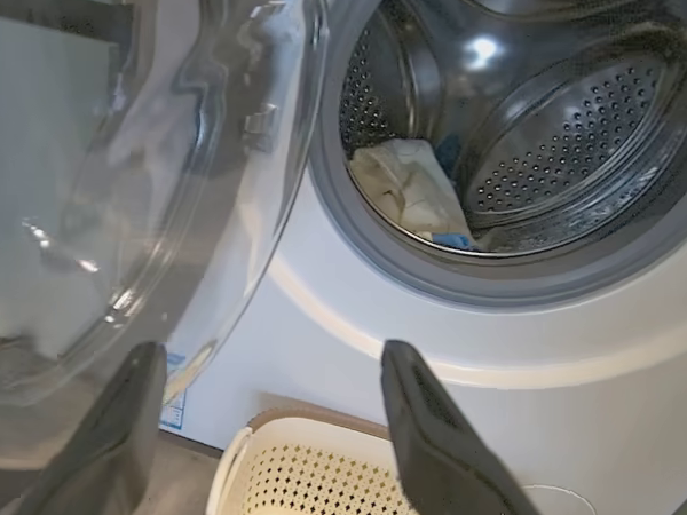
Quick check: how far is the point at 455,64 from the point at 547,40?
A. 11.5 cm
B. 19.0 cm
A
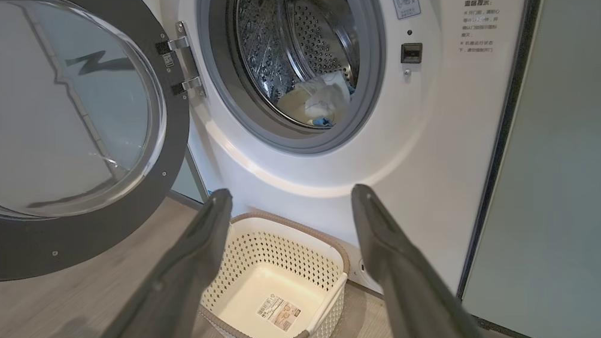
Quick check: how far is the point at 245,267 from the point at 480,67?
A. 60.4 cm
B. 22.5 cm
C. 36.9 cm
A
